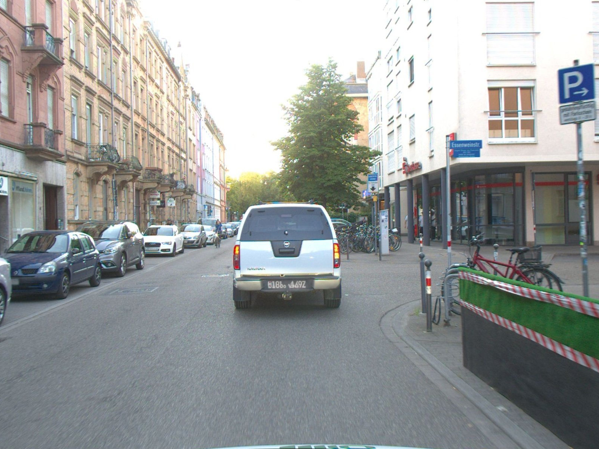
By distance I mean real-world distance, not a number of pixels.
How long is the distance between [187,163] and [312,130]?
28036 mm

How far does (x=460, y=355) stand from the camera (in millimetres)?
6878

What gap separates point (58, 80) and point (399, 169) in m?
17.8

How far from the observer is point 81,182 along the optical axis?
2957 cm

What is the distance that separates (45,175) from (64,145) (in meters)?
3.01

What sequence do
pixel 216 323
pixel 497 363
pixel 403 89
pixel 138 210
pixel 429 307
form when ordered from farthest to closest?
pixel 138 210 → pixel 403 89 → pixel 429 307 → pixel 216 323 → pixel 497 363

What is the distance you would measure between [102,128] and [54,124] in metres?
7.57

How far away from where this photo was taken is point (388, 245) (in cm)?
2393

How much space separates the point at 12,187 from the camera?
21351mm

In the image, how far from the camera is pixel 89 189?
100 feet

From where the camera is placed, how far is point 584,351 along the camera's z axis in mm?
4051

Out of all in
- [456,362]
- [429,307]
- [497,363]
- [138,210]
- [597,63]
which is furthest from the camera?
[138,210]

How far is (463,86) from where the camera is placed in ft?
73.9

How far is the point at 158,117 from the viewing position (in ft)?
167

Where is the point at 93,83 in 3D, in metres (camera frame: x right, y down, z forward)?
(-10.83, -7.09, 31.73)

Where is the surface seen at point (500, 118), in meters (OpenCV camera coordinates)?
(7.54, -3.78, 22.67)

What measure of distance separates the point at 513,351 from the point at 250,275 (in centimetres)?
498

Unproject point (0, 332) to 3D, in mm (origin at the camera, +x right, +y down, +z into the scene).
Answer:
(-4659, 1612, 9404)

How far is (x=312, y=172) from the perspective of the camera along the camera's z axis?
43.2 m

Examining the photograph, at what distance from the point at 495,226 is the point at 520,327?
21964 mm

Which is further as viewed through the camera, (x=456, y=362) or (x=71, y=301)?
(x=71, y=301)

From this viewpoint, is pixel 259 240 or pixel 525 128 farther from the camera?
pixel 525 128
